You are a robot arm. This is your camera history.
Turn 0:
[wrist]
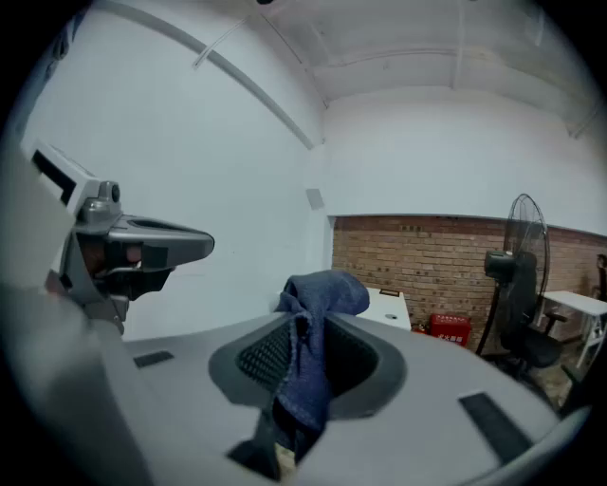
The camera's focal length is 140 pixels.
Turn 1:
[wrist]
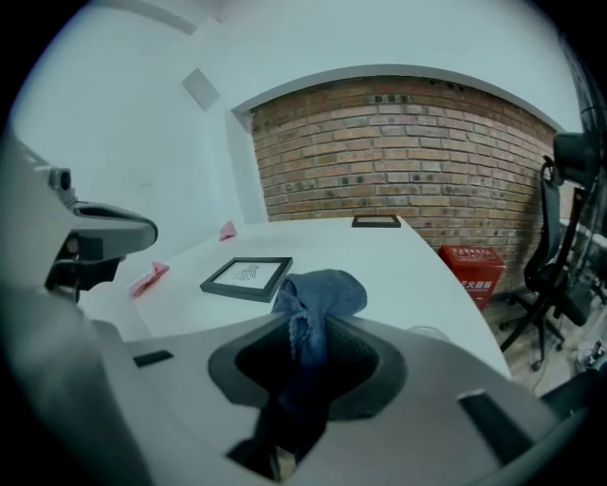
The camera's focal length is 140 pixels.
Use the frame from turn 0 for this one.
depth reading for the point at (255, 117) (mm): 781
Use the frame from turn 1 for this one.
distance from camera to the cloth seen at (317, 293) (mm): 109
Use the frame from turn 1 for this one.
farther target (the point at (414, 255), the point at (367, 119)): point at (367, 119)
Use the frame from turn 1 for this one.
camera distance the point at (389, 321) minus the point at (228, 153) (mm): -471
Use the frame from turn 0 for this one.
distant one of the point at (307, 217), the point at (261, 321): point at (307, 217)
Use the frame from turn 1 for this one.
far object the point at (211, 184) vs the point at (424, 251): point at (211, 184)
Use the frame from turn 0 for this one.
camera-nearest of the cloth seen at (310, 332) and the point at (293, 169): cloth seen at (310, 332)
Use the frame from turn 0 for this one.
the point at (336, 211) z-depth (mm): 1394
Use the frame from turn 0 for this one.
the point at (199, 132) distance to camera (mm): 509
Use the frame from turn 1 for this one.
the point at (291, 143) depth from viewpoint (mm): 691
